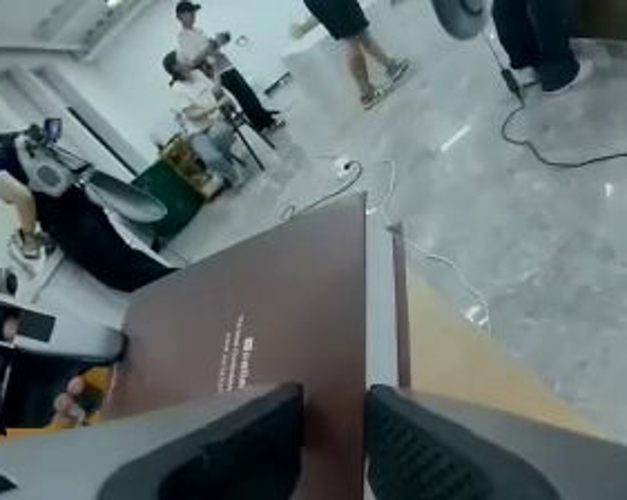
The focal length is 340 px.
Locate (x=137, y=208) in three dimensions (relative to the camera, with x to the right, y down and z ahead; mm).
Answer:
(-917, -202, 1650)

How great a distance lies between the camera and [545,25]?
1051 mm

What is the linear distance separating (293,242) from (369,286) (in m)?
0.041

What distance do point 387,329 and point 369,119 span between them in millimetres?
2393

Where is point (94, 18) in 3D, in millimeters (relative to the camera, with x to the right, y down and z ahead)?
(-3500, -3514, 4113)

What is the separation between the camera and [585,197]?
0.860m

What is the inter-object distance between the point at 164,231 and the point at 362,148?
94.72 inches

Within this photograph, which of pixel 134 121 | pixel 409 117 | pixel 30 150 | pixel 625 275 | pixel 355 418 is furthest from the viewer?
pixel 134 121

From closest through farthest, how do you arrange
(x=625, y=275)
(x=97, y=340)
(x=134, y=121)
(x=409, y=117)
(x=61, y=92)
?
(x=97, y=340) → (x=625, y=275) → (x=409, y=117) → (x=61, y=92) → (x=134, y=121)

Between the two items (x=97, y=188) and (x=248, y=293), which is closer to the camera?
(x=248, y=293)

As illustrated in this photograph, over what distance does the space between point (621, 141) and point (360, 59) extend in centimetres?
193.3

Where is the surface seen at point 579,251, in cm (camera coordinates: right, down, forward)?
(74.3, 1.6, 79.4)

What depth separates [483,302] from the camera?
91.8 cm

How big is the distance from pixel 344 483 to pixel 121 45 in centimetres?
635.7

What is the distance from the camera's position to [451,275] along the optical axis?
1048mm

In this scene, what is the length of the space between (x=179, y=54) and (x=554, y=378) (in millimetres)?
3761

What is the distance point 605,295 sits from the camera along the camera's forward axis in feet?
2.241

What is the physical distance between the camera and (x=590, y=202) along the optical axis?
0.840 metres

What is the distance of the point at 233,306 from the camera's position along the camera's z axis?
0.507 feet

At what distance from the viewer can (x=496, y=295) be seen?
0.902 m

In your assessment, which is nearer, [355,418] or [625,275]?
[355,418]

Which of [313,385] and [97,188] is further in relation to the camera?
[97,188]

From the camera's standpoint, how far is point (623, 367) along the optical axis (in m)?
0.573
